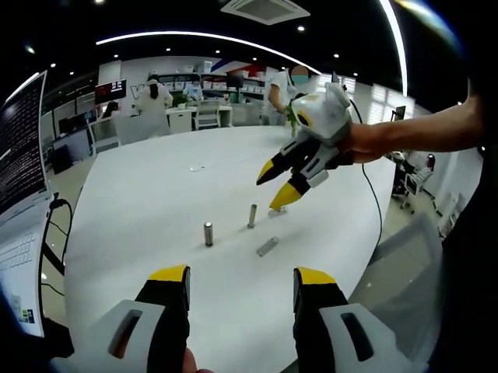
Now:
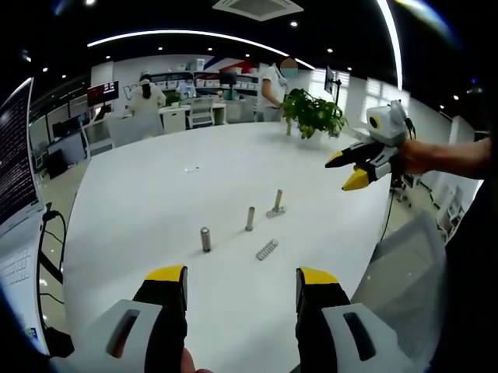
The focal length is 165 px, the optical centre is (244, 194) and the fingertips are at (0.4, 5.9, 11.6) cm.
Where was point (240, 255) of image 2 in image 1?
[242, 251]
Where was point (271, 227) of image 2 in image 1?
[272, 225]
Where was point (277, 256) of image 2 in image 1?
[278, 254]
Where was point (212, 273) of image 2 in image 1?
[214, 269]
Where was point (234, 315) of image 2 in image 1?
[234, 310]
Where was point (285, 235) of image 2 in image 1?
[287, 234]
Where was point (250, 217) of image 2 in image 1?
[253, 215]
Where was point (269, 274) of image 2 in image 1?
[270, 272]
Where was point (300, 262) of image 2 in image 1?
[300, 261]
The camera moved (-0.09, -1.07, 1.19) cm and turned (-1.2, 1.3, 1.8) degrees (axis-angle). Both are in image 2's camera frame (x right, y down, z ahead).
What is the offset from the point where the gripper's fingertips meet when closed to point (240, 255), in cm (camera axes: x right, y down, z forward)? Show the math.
Match in image 1: (242, 251)
Lens distortion: small
Without the rotation = (242, 251) rotated by (1.2, -1.3, -1.8) degrees = (240, 247)
Disparity in y = 247 − 255 = -8 px, too small to triangulate
Estimated depth ≈ 29.1 cm
Right of the camera ≈ -0.7 cm
Down from the camera ≈ 11.4 cm
Offset = (right, down, depth) − fingertips = (-0.7, 11.4, 29.1) − (0.4, 5.9, 11.6) = (-1.1, 5.5, 17.5) cm
Between the fingers? no
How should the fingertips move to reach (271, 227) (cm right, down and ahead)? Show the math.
Match in image 1: (272, 225)
Lens distortion: small
Without the rotation = (272, 225) rotated by (1.2, -1.3, -1.8) degrees = (269, 221)
Disparity in y = 221 − 227 = -6 px, too small to triangulate
Estimated depth ≈ 35.6 cm
Right of the camera ≈ 5.8 cm
Down from the camera ≈ 7.3 cm
Offset = (right, down, depth) − fingertips = (5.8, 7.3, 35.6) − (0.4, 5.9, 11.6) = (5.4, 1.4, 24.0) cm
Between the fingers? no
